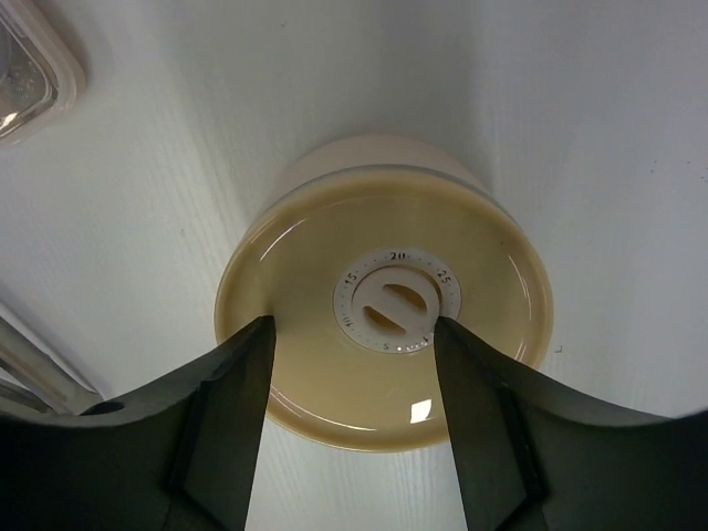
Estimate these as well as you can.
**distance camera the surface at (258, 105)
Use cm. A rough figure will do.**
18 cm

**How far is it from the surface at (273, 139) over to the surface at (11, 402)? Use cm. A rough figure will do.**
21 cm

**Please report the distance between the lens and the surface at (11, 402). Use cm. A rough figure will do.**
24 cm

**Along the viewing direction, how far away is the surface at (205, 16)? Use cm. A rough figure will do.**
16 cm

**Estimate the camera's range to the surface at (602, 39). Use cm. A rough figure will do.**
17 cm

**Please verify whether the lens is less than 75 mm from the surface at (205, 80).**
no

